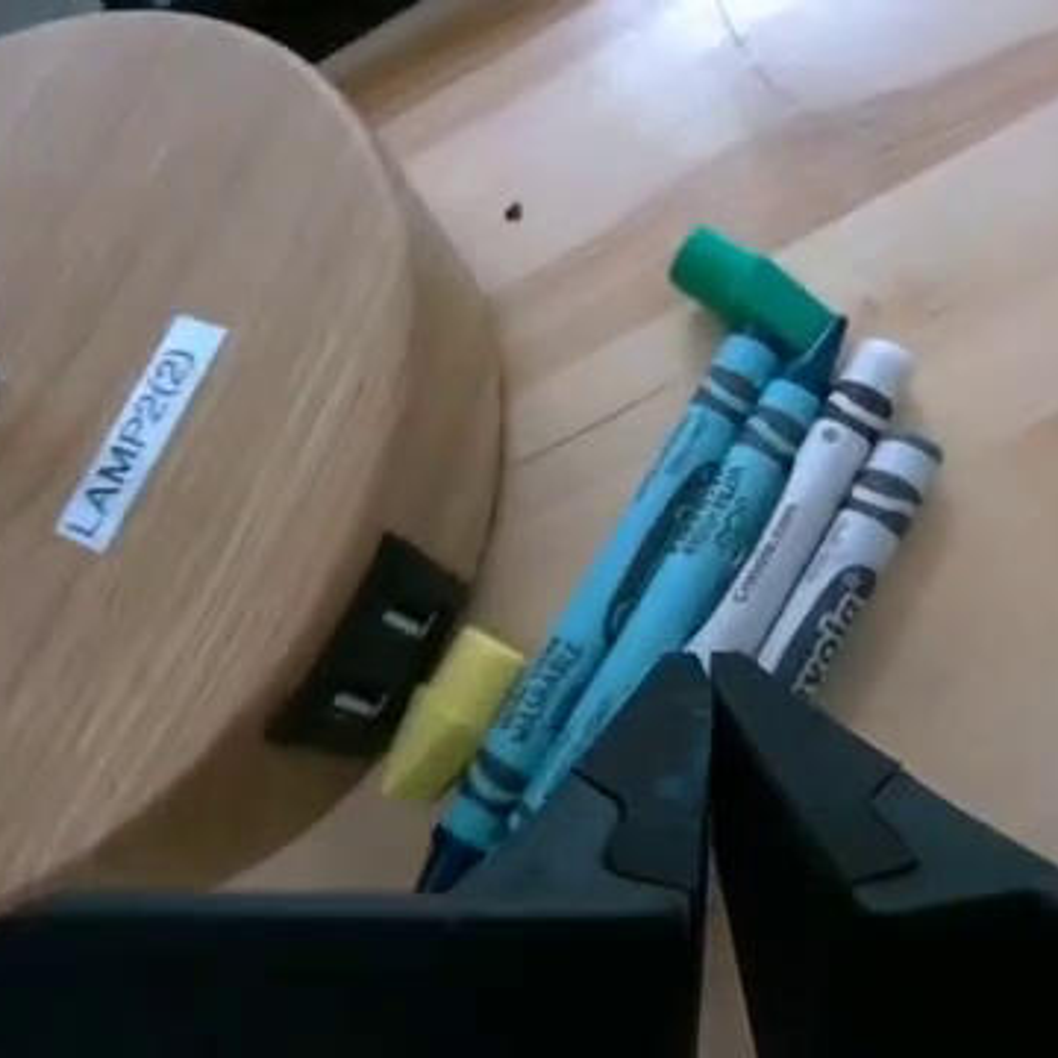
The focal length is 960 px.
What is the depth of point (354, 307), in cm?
11.6
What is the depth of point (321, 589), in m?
0.11
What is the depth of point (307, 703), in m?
0.11
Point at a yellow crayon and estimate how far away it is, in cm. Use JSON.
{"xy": [456, 706], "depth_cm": 12.2}
